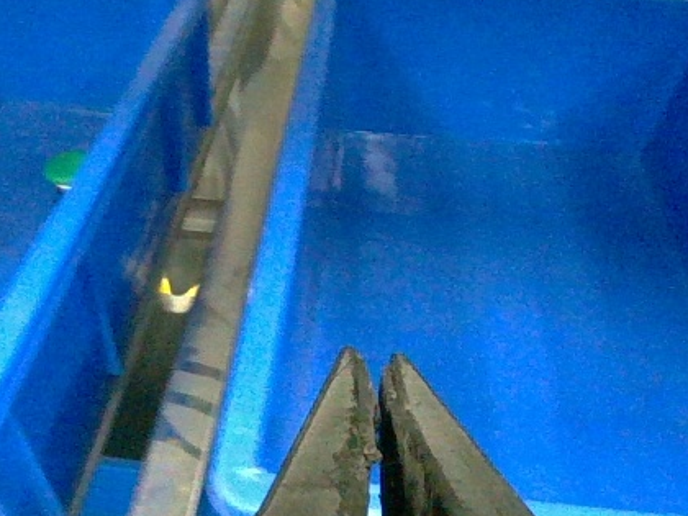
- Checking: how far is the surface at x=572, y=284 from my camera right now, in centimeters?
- ~55.9 cm.
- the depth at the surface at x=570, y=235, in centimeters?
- ~60.1 cm.
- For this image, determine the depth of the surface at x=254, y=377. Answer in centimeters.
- ~28.6 cm.
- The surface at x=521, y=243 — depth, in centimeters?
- ~59.0 cm.
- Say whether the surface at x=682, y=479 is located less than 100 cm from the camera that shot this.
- Yes.
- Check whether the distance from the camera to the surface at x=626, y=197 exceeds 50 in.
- No.
